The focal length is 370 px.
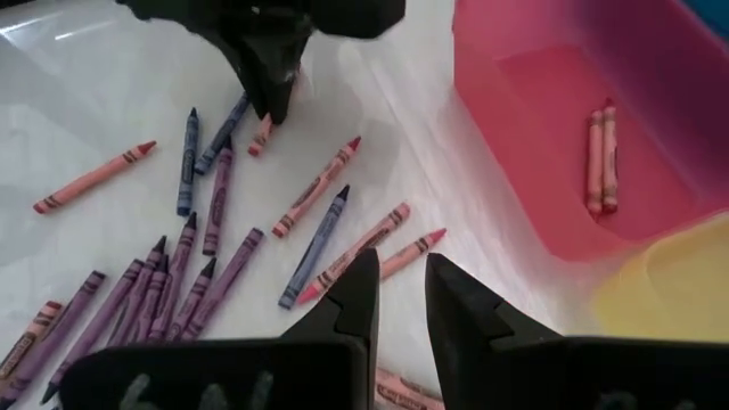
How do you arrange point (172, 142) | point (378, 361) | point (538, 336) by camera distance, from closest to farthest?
point (538, 336), point (378, 361), point (172, 142)

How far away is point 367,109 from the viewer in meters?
0.290

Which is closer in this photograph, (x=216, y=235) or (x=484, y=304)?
(x=484, y=304)

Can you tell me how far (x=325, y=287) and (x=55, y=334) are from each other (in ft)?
0.551

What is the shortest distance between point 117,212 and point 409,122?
0.224 m

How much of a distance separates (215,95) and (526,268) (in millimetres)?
271

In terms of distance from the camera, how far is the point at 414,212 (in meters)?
0.261

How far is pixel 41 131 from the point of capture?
297mm

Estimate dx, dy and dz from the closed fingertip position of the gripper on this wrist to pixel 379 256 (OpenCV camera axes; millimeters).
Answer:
(-3, 15, 138)

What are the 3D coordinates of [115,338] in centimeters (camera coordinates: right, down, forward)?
(-15.4, 8.0, 22.1)

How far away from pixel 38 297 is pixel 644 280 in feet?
1.272

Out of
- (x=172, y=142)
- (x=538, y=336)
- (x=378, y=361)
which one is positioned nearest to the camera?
(x=538, y=336)

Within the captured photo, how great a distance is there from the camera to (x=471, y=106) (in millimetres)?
278

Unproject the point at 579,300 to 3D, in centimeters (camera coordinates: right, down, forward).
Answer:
(12.9, 5.8, 22.6)

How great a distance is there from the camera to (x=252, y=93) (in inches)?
10.95

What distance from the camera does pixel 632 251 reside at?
235 mm

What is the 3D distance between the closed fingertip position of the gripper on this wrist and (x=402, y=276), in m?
0.136

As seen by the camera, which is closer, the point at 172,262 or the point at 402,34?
the point at 172,262

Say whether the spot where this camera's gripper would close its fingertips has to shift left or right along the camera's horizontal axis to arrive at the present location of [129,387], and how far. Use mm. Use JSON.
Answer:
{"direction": "left", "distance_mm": 34}

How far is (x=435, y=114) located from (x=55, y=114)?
1.029 feet

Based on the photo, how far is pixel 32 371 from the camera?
217 millimetres

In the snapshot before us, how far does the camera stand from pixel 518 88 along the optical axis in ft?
0.957

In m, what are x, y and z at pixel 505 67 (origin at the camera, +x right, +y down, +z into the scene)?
(0.110, -0.113, 0.299)

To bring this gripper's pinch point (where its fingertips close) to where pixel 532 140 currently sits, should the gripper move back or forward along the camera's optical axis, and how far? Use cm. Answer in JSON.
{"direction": "forward", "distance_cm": 10.0}

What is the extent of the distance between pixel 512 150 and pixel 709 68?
0.402 ft

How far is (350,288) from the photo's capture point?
7.8 cm

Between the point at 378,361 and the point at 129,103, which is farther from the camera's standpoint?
the point at 129,103
